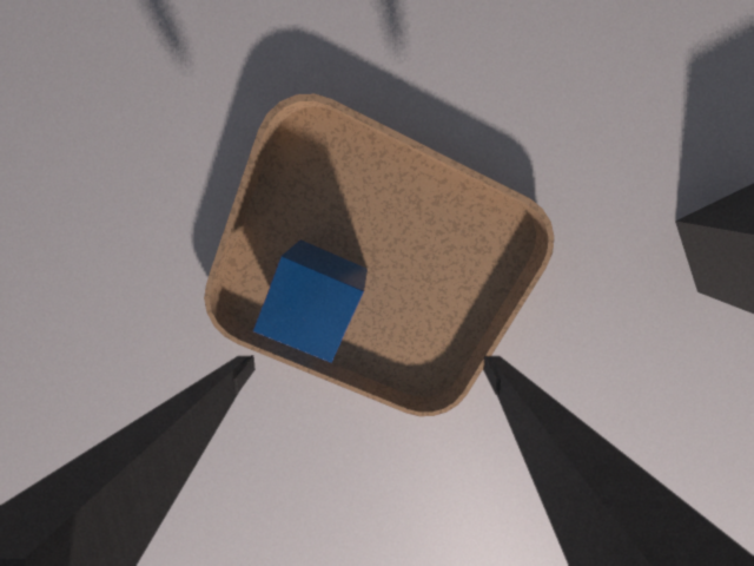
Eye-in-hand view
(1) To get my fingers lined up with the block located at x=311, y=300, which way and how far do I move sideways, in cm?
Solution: 2.8 cm to the left or so.
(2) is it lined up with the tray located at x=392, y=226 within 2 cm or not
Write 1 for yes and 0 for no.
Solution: 0
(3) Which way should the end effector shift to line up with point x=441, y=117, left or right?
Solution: For point x=441, y=117, it's right.
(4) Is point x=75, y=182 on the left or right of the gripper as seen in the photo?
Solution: Point x=75, y=182? left.
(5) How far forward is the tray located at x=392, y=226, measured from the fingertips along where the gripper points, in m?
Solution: The tray located at x=392, y=226: 0.072 m.
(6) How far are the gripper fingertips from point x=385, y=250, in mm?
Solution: About 80 mm from point x=385, y=250.
